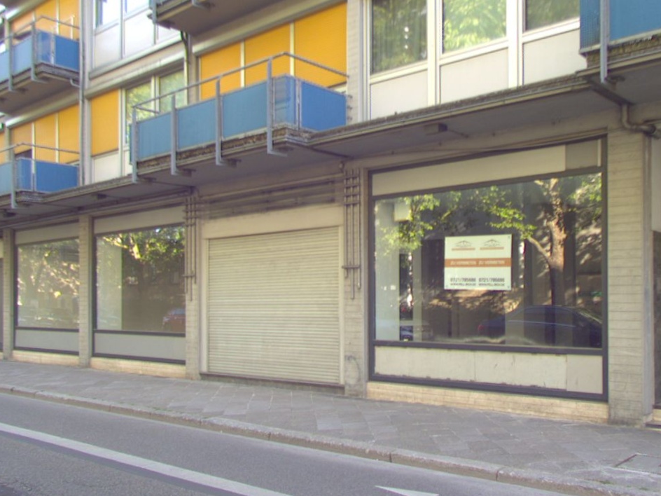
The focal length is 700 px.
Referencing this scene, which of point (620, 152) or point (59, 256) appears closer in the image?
point (620, 152)

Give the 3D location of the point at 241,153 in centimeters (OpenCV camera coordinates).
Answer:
(-131, -134, 1039)

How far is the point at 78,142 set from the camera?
1645cm

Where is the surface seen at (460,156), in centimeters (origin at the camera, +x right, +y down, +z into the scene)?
(176, -119, 954)

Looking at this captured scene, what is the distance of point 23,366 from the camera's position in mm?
17215

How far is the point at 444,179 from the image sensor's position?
967cm

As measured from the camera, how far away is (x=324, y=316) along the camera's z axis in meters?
11.0

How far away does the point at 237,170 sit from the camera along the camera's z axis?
456 inches

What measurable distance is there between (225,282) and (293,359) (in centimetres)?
214

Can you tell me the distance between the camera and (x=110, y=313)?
633 inches

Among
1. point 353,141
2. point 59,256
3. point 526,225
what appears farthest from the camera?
point 59,256

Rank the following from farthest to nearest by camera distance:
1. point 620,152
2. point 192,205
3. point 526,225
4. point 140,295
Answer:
point 140,295
point 526,225
point 192,205
point 620,152

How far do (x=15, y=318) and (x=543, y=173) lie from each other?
14914 mm

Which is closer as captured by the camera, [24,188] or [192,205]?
[192,205]

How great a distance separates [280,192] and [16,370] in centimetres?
860

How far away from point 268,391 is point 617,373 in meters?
5.74

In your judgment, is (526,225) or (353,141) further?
(526,225)

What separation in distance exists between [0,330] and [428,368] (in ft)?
44.7

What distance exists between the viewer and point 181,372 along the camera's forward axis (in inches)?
526

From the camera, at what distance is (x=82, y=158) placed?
16027 mm

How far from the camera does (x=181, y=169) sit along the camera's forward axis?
11369 millimetres

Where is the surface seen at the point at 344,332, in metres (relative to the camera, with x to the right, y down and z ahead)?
(0.21, 1.27, 10.67)

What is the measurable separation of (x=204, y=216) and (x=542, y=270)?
7.22m
